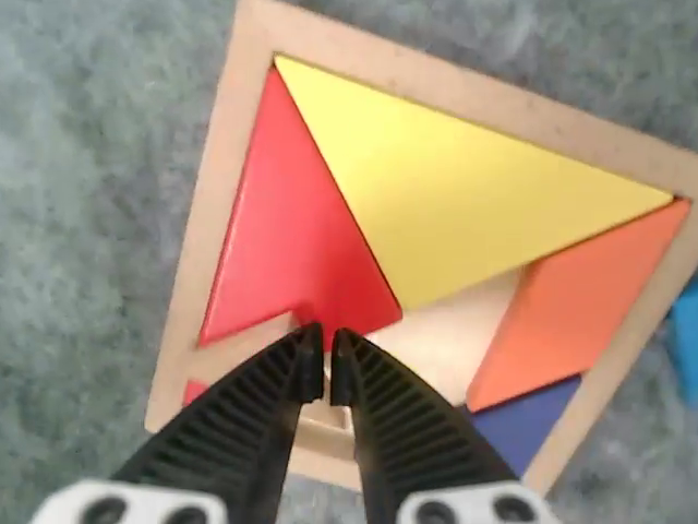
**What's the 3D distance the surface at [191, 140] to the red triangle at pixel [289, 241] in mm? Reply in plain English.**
In the real scene, the surface at [191, 140] and the red triangle at pixel [289, 241] are separated by 35 millimeters, point to point.

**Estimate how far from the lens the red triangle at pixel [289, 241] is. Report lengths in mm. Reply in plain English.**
The red triangle at pixel [289, 241] lies at roughly 124 millimeters from the camera.

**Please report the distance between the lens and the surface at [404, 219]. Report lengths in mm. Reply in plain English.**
The image puts the surface at [404, 219] at a depth of 120 millimeters.

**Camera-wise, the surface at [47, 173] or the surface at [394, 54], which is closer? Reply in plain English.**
Of the surface at [47, 173] and the surface at [394, 54], the one in front from the camera's view is the surface at [394, 54].

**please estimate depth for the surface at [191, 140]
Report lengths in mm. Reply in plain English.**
The estimated depth of the surface at [191, 140] from the camera is 124 millimeters.

